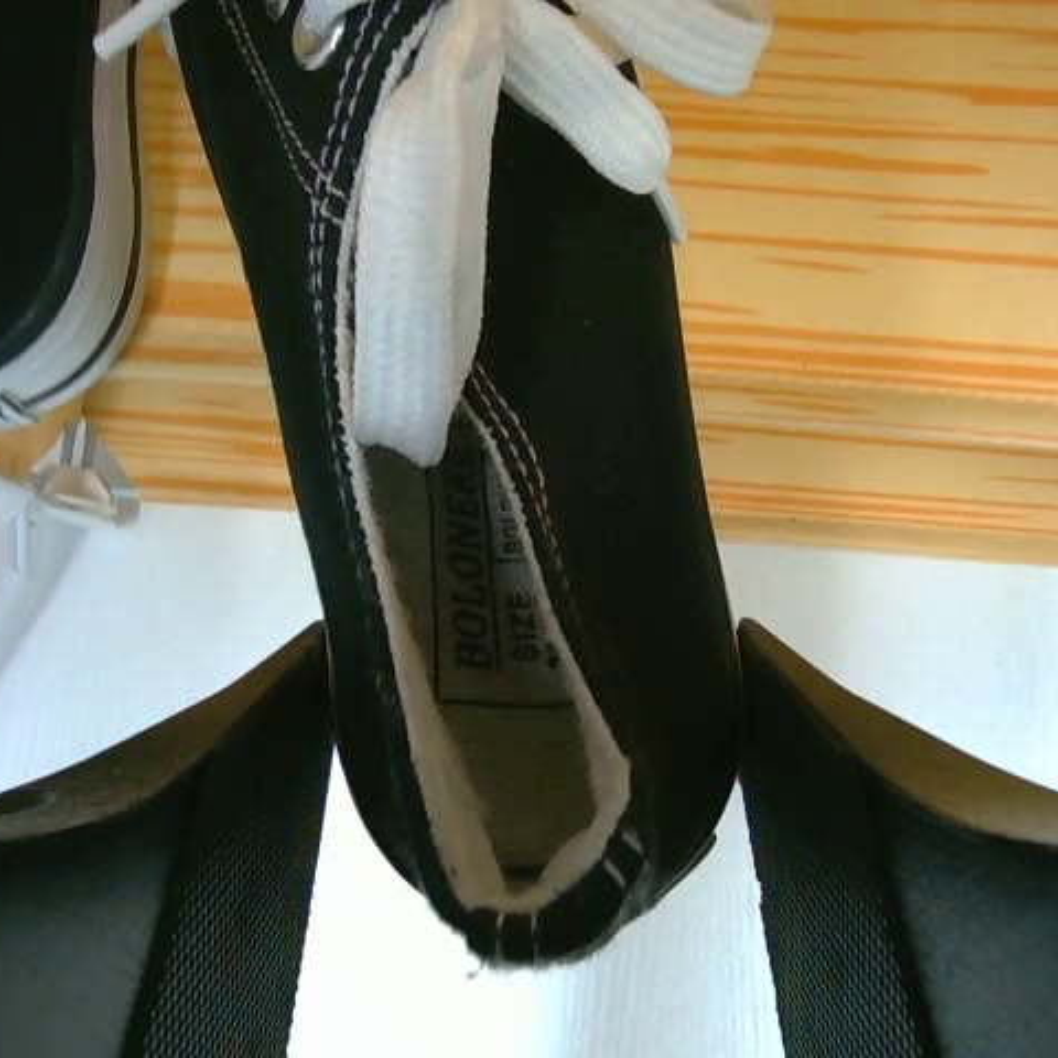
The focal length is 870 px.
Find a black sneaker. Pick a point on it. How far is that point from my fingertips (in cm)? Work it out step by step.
Where the fingertips would meet: at (534, 641), depth ≈ 14.9 cm
Black sneaker: at (534, 655), depth ≈ 10.9 cm
Ahead = object depth - fingertip depth = 10.9 - 14.9 = -4.0 cm
Right of the fingertips ≈ 0.0 cm
Down from the fingertips ≈ -0.3 cm
Straight-line distance = √(ahead² + right² + down²) = √((-4.0)² + 0.0² + (-0.3)²) = 4.0 cm
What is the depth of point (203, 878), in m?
0.08
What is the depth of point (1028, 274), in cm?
17.8
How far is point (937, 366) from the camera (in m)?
0.17
